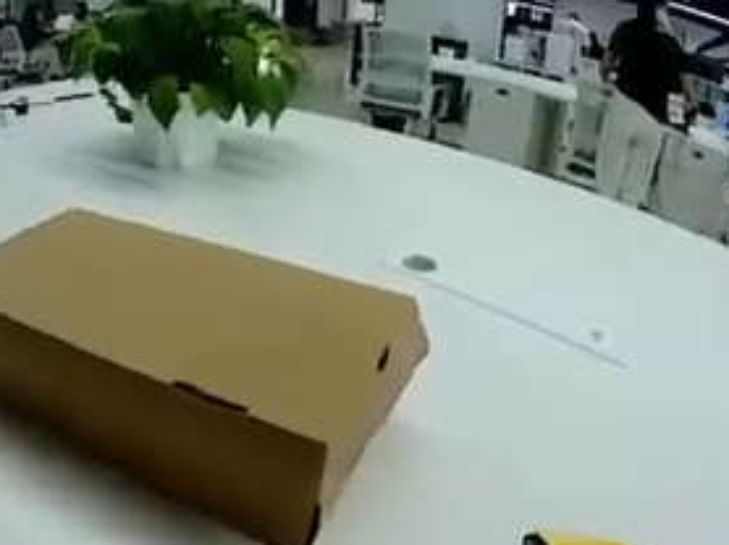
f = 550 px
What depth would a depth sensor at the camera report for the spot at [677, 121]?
243.9cm

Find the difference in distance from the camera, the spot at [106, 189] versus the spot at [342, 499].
41.2cm

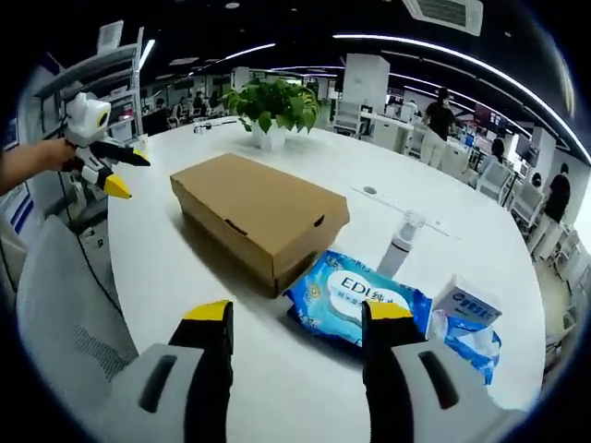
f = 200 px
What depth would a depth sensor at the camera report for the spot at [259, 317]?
21.8cm

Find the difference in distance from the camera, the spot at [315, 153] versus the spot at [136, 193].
28.0cm

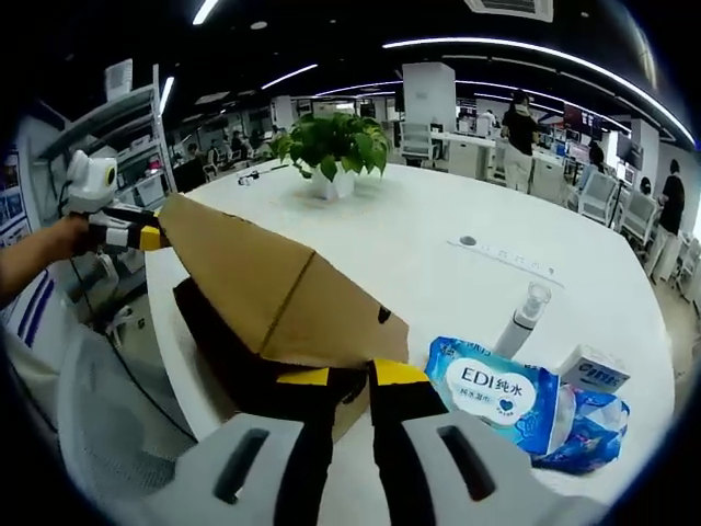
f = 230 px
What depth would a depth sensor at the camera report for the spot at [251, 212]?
73.5cm

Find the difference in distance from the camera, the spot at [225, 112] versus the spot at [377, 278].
424.0cm

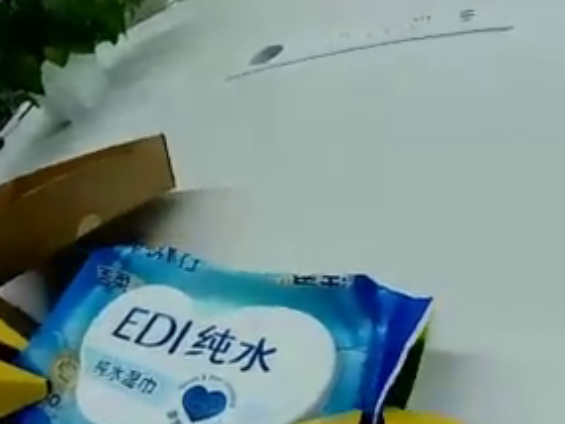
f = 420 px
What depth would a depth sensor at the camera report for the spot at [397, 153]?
23.2cm

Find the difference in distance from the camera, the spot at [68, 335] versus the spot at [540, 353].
3.7cm

